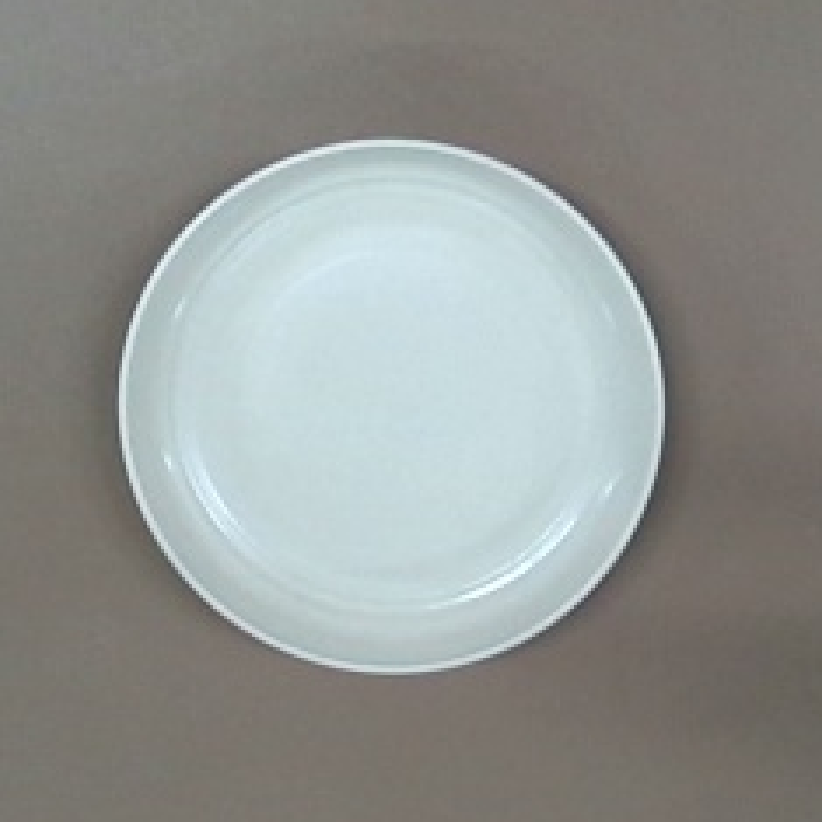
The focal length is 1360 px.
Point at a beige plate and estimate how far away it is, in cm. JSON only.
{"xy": [397, 407], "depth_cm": 51.0}
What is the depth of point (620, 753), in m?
0.541
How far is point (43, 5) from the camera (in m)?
0.490
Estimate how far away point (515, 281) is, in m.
0.500
